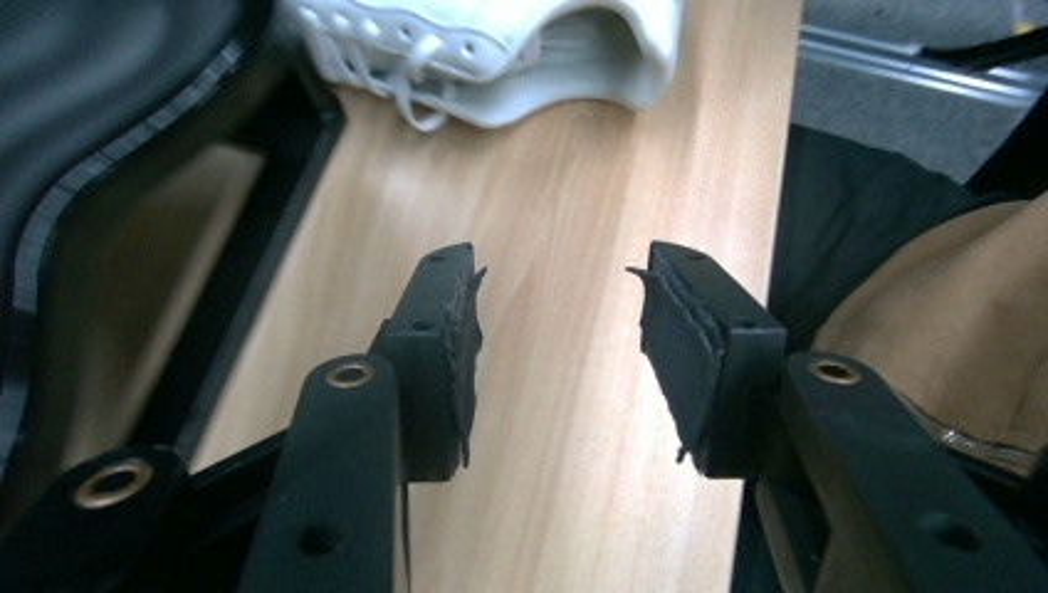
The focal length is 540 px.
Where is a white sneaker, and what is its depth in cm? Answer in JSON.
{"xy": [475, 58], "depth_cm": 24.0}
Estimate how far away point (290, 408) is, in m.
0.257
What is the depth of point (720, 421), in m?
0.082
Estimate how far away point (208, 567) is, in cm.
6.2
